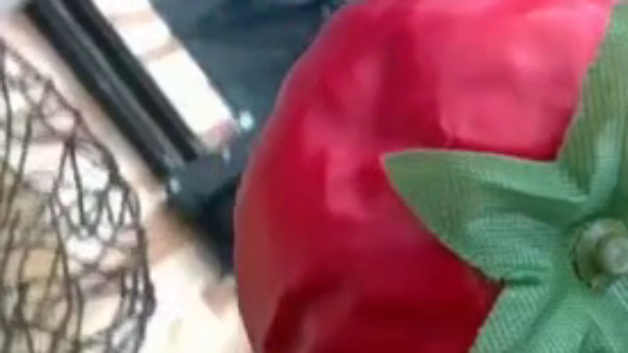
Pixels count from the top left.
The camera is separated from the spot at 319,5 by 3.143 metres.
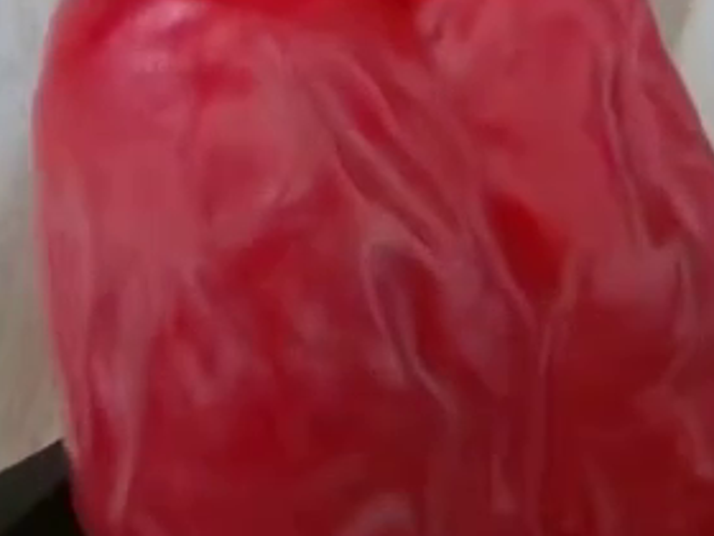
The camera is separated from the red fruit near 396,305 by 0.068 metres.
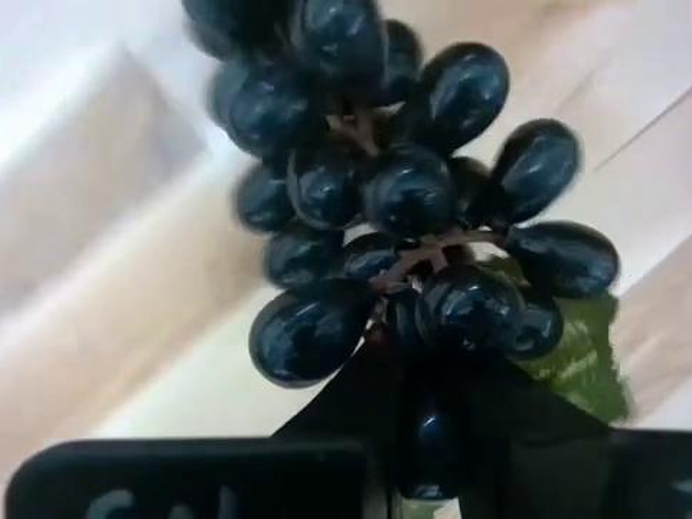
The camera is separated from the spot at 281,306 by 0.090 metres.
